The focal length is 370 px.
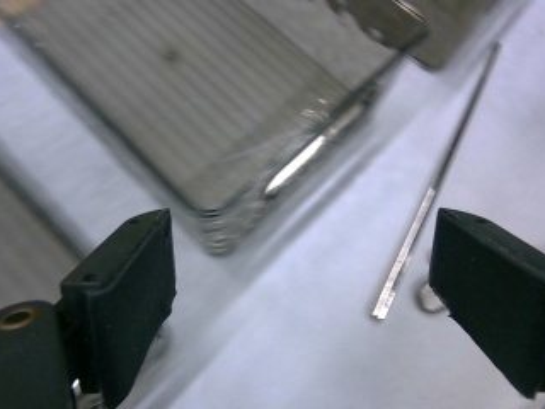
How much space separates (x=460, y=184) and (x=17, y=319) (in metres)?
0.249

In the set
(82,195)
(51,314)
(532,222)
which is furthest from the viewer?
(532,222)

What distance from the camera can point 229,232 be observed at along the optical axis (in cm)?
18.1

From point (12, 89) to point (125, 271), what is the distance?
0.236 m

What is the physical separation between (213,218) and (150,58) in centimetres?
16.5

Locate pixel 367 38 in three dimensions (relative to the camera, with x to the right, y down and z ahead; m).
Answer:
(0.071, -0.125, 0.277)

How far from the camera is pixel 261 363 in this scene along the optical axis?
0.194 metres

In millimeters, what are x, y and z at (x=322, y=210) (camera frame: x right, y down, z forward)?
(31, 4, 228)

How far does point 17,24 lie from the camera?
25.5 cm

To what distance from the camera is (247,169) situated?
0.761ft

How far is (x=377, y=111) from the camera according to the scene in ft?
0.843

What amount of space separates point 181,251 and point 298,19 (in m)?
0.193

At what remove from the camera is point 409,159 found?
24.7 cm

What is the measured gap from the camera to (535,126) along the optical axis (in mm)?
265

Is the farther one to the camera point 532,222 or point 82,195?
point 532,222

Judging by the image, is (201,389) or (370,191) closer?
(201,389)

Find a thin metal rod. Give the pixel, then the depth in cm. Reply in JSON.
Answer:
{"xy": [433, 183], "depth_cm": 24.2}

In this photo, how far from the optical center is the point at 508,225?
23.6 cm
